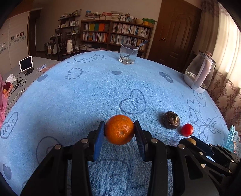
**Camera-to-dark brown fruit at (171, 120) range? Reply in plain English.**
About 6 inches.

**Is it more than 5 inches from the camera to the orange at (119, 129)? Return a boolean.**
False

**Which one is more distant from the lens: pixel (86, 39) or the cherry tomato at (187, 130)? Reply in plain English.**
Pixel (86, 39).

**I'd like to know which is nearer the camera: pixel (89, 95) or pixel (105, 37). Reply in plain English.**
pixel (89, 95)

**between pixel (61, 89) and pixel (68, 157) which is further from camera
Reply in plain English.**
Pixel (61, 89) is the more distant one.

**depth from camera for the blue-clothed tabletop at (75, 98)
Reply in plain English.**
Estimated at 7 inches.

